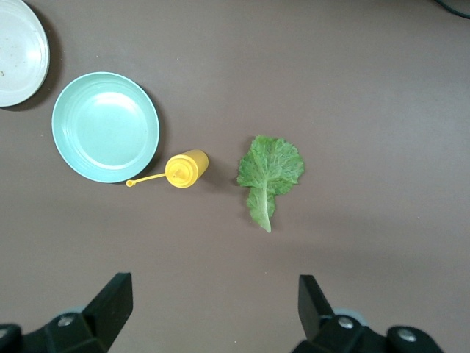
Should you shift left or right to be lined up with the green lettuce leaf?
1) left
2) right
2
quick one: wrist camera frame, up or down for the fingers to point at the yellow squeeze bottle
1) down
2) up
2
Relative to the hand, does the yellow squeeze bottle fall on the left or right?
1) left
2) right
1
